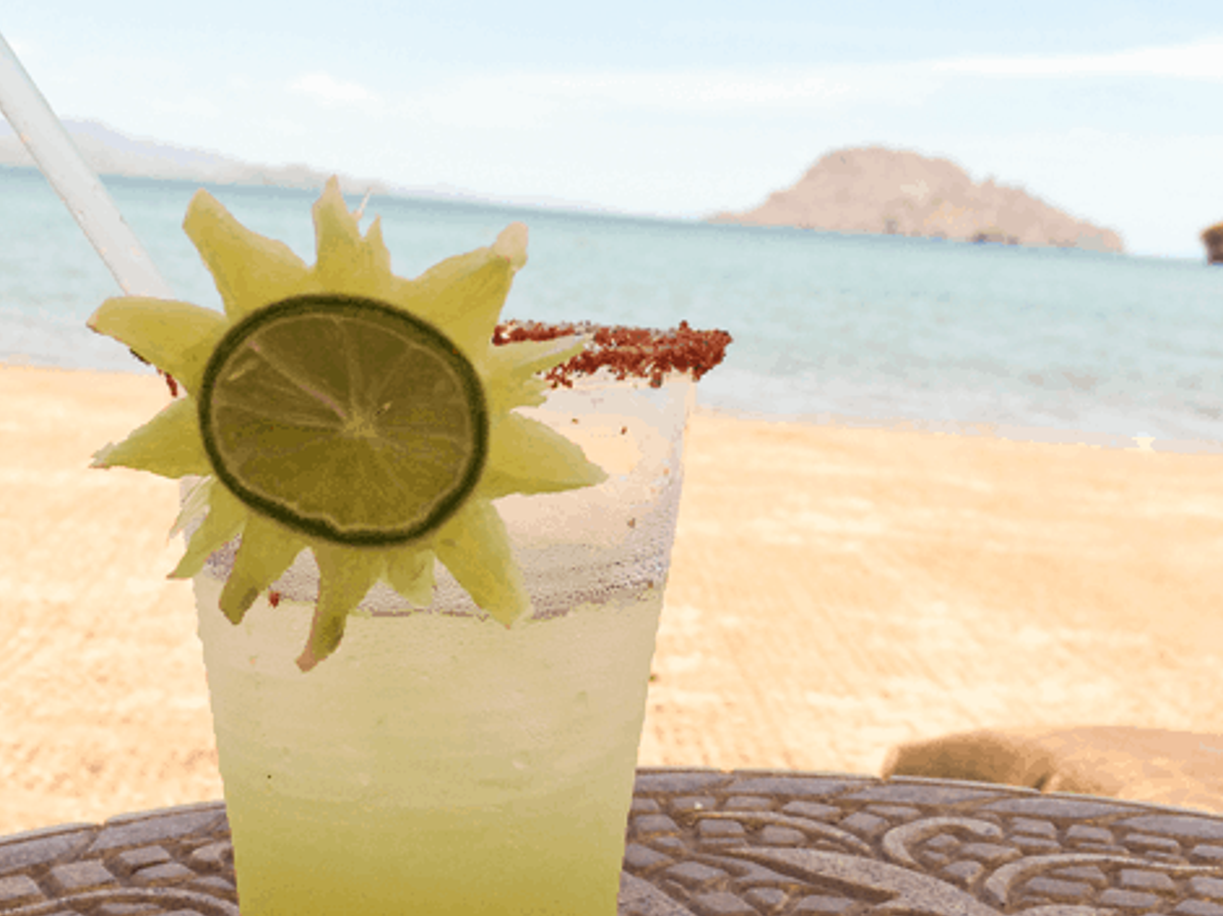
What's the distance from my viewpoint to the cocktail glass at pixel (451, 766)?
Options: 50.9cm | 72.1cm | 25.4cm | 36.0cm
36.0cm
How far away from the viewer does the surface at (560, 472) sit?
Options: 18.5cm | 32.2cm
32.2cm
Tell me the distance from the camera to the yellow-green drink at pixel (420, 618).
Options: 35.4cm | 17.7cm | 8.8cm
35.4cm
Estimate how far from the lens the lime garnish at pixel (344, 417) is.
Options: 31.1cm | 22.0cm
31.1cm
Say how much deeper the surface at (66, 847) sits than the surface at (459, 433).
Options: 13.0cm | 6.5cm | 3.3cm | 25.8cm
13.0cm
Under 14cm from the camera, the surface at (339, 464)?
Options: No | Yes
No
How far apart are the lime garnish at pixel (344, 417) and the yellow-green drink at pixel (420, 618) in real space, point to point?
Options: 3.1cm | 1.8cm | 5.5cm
5.5cm
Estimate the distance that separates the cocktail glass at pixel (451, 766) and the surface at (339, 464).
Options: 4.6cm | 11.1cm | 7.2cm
7.2cm
